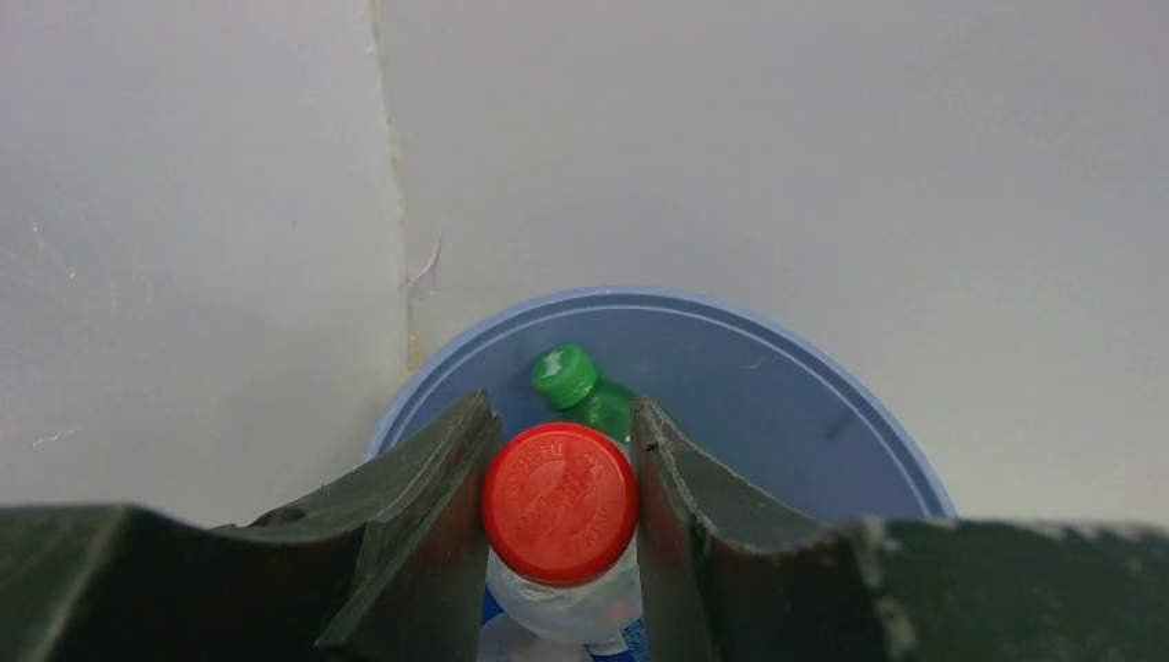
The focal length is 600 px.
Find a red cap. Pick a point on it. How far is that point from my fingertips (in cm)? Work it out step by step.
Where the fingertips would meet: at (560, 406), depth ≈ 14.9 cm
Red cap: at (557, 488), depth ≈ 10.5 cm
Forward = object depth - fingertip depth = 10.5 - 14.9 = -4.4 cm
Right of the fingertips ≈ 0.1 cm
Down from the fingertips ≈ 1.0 cm
Total distance = √(forward² + right² + down²) = √((-4.4)² + 0.1² + 1.0²) = 4.5 cm
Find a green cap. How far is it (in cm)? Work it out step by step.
Location: (565, 375)
Edges: (542, 394), (587, 356)
Size in pixels = √((587 - 542)² + (394 - 356)²) = 59 px
Physical size ≈ 2.9 cm
Distance = focal length × physical size / size in pixels = 600 × 2.9 / 59 = 29.5 cm
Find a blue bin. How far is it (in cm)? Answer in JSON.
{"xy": [768, 406], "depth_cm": 30.4}
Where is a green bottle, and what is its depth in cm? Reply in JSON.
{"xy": [590, 400], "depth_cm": 30.0}
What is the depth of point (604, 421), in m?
0.30
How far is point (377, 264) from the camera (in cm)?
43.7
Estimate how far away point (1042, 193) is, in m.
0.27
